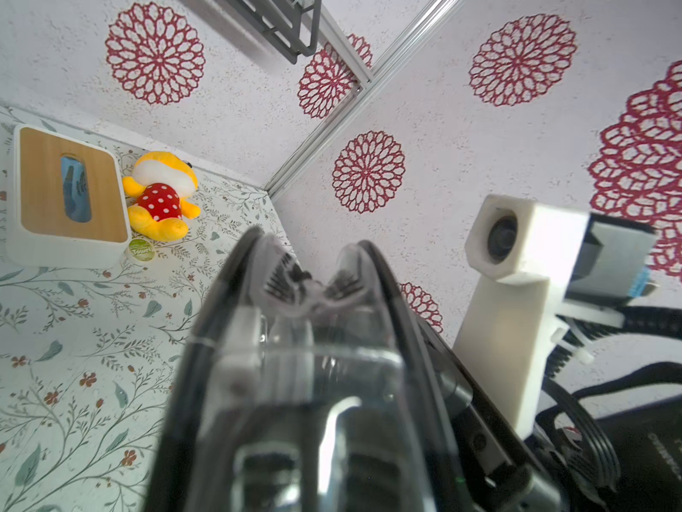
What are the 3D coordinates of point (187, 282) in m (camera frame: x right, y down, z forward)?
(-0.271, 0.044, 0.465)

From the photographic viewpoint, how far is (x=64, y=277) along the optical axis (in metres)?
0.319

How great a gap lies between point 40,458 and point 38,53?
53.8 centimetres

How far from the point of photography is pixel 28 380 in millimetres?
250

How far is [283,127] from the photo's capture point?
773 millimetres

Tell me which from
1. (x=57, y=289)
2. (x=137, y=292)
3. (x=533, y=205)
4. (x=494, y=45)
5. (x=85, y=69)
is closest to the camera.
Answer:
(x=533, y=205)

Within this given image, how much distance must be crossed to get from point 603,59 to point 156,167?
803 millimetres

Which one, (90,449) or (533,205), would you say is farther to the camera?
(90,449)

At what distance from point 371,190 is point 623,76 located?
18.36 inches

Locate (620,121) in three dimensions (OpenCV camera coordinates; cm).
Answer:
(46.3, -21.3, 56.8)

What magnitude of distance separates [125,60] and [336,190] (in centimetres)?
54.9

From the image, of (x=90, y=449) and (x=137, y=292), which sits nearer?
(x=90, y=449)

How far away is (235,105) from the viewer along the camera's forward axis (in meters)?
0.636

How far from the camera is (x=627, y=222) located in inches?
4.39

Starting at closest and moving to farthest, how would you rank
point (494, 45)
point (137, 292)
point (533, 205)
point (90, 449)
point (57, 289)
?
1. point (533, 205)
2. point (90, 449)
3. point (57, 289)
4. point (137, 292)
5. point (494, 45)

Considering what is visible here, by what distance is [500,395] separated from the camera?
0.129 m

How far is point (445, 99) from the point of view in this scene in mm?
699

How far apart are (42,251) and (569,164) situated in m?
0.838

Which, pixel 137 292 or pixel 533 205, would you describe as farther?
pixel 137 292

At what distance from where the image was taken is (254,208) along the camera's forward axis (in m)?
0.760

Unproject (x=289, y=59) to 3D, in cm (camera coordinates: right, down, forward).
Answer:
(-10.1, -35.1, 53.3)

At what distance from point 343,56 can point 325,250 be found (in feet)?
1.510

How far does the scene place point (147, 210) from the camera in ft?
1.384
